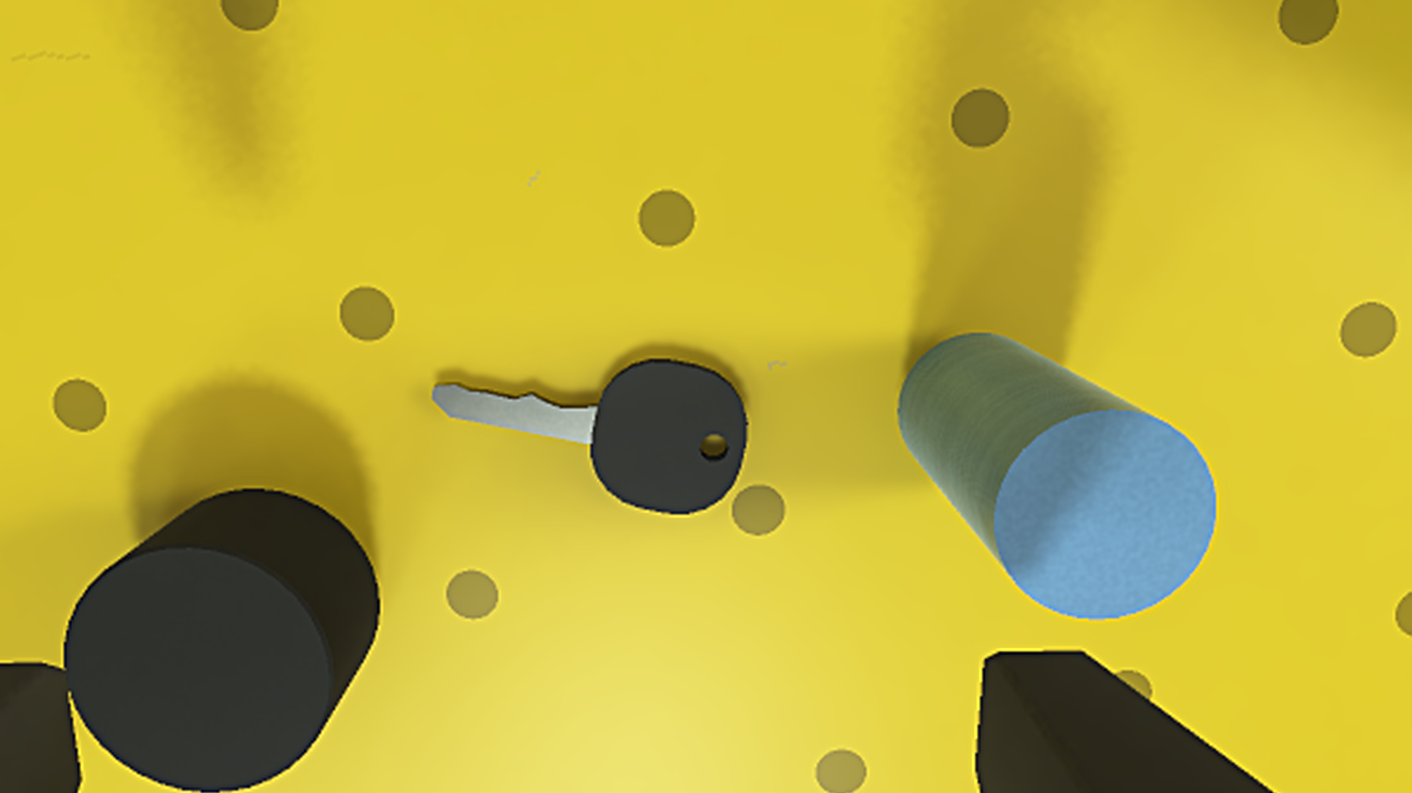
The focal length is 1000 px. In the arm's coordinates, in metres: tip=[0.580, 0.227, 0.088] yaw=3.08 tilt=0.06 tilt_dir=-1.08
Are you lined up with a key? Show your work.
Key: at (633, 430)
Going straight down, the gripper lands at: (586, 492)
Offset right in the picture ~ 0.007 m
Offset up in the picture ~ 0.010 m
Picture right, in the arm's axes = (cos(yaw), sin(yaw)) = (cos(3.08), sin(3.08)) = (-0.998, 0.062)
Picture up, in the arm's axes = (-sin(yaw), cos(yaw)) = (-0.062, -0.998)
Move = offset right * picture right + offset up * picture up = 0.007 * (-0.998, 0.062) + 0.010 * (-0.062, -0.998) = (-0.008, -0.010) m
Goal = tip + move = (0.580, 0.227) + (-0.008, -0.010) = (0.572, 0.217) m
Length of the move = sqrt((-0.008)**2 + (-0.010)**2) = 0.013 m
Lined up (within 0.02 m)? 0.013 < 0.02, so yes
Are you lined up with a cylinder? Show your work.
Cylinder: at (223, 640)
Going straight down, the gripper lands at: (586, 492)
Offset right in the picture ~ -0.045 m
Offset up in the picture ~ -0.012 m
Picture right, in the arm's axes = (cos(yaw), sin(yaw)) = (cos(3.08), sin(3.08)) = (-0.998, 0.062)
Picture up, in the arm's axes = (-sin(yaw), cos(yaw)) = (-0.062, -0.998)
Move = offset right * picture right + offset up * picture up = -0.045 * (-0.998, 0.062) + (-0.012) * (-0.062, -0.998) = (0.046, 0.009) m
Goal = tip + move = (0.580, 0.227) + (0.046, 0.009) = (0.626, 0.236) m
Length of the move = sqrt(0.046**2 + 0.009**2) = 0.047 m
Lined up (within 0.02 m)? 0.047 >= 0.02, so no
